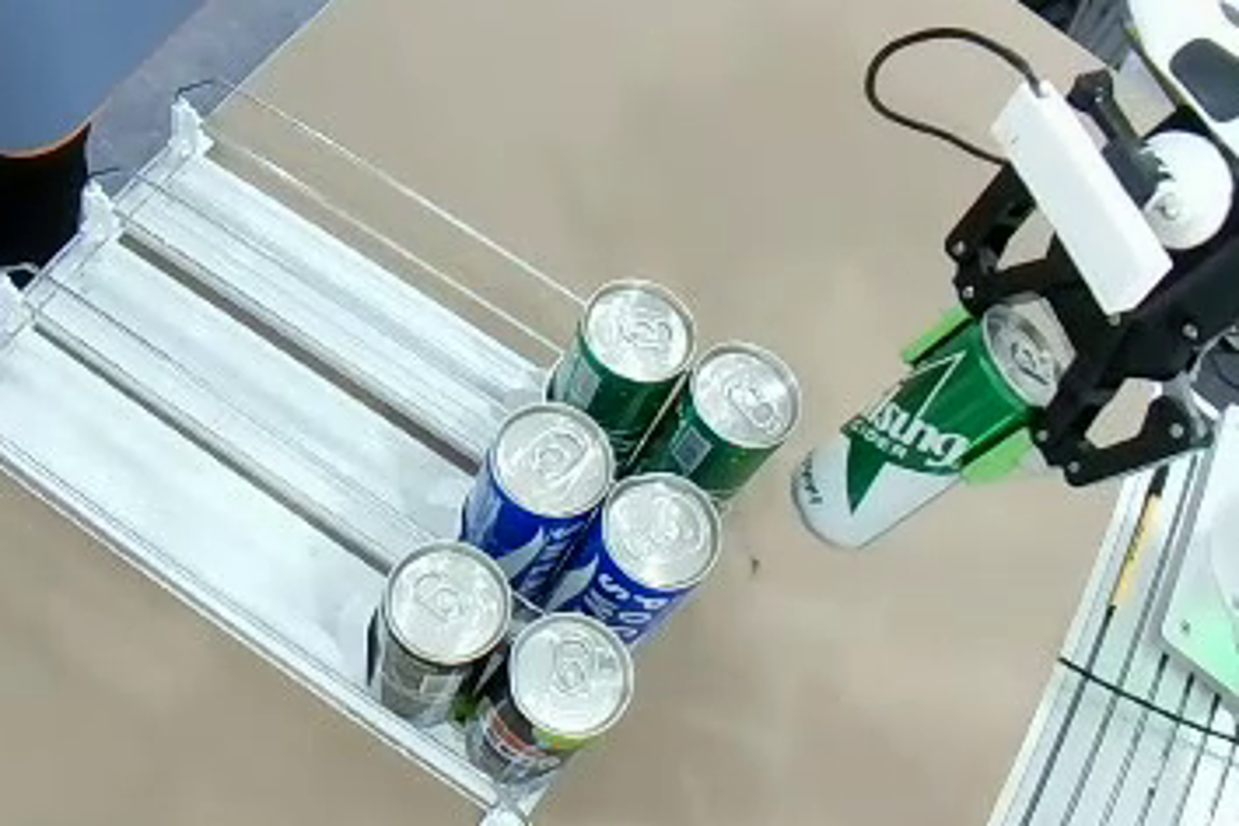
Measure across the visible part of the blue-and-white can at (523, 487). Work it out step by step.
Real size ~ 4.8 cm
Edge pixels: (485, 464), (587, 525)
Size in the image = sqrt((587 - 485)**2 + (525 - 464)**2) = 119 px
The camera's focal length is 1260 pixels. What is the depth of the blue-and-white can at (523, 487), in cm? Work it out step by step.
Depth = focal length * real size / size in the image = 1260 * 4.8 / 119 = 50.8 cm
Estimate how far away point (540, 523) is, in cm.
50.8
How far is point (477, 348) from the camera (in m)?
0.678
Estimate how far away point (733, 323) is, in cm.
72.0
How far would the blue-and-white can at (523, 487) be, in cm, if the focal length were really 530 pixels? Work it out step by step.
Depth = focal length * real size / size in the image = 530 * 4.8 / 119 = 21.4 cm
